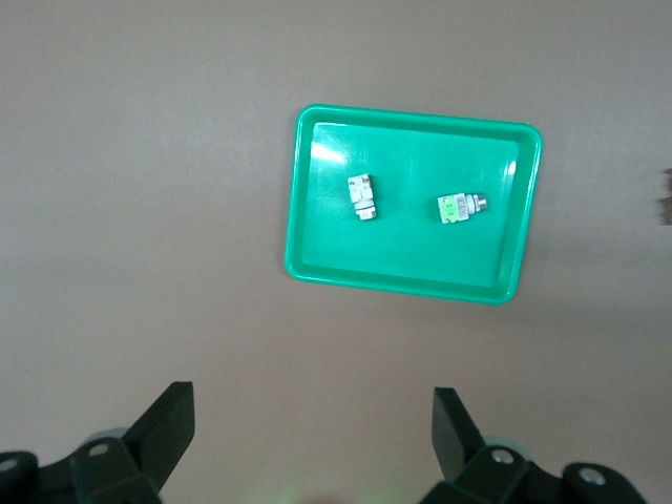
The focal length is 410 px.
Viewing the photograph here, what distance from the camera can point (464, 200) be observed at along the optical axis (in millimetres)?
560

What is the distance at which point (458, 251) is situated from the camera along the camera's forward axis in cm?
60.1

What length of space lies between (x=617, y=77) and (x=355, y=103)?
1.162 feet

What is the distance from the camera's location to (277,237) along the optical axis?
0.623m

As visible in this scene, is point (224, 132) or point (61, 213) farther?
point (61, 213)

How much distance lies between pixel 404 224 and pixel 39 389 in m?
0.691

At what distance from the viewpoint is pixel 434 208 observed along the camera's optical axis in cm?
59.4

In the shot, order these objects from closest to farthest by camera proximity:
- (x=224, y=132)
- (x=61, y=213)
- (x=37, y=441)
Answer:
(x=224, y=132) < (x=61, y=213) < (x=37, y=441)

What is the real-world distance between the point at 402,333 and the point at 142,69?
0.556 metres

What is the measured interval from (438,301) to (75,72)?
0.648m

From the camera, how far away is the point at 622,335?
1.975 feet

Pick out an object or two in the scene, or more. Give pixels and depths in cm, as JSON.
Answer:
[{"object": "green tray", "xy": [399, 282], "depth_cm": 60.4}]

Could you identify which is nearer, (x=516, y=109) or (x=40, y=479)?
(x=40, y=479)

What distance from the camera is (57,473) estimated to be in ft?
0.336

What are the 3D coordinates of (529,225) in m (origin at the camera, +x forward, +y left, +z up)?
(0.587, -0.276, 0.045)

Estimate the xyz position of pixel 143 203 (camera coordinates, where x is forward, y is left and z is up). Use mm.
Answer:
(632, 306, 83)

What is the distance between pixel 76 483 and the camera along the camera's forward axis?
93 mm

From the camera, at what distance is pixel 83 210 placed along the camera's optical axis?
2.111 ft
